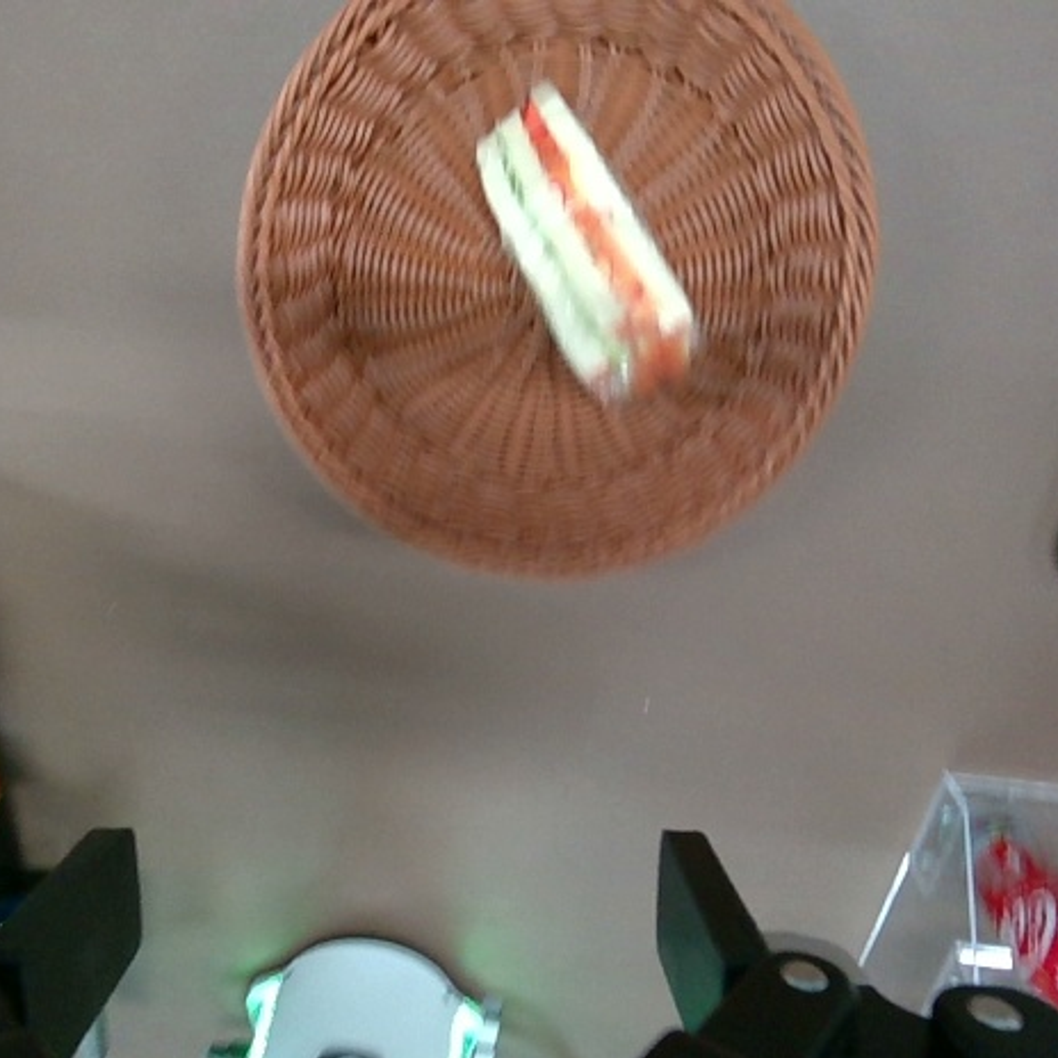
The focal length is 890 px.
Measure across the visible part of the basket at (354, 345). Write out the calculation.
True span ~ 29.4 cm
Edges: (240, 288), (869, 288)
Span in the image = 869 - 240 = 629 px
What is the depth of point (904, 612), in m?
0.53
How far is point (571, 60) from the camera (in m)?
0.41
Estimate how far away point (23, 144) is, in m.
0.45
